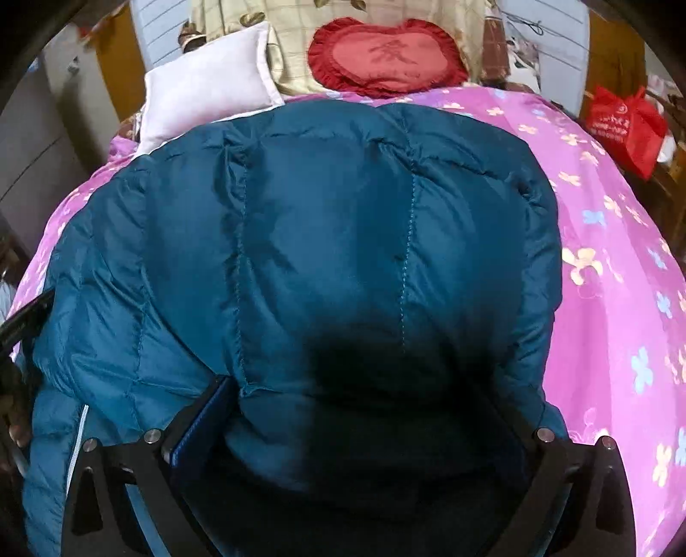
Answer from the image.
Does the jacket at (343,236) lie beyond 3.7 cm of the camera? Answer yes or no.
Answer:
Yes.
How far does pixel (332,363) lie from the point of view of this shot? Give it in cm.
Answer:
About 9.6 cm.
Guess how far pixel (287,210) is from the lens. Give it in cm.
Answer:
About 9.4 cm.
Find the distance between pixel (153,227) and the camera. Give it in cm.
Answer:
About 10.3 cm.
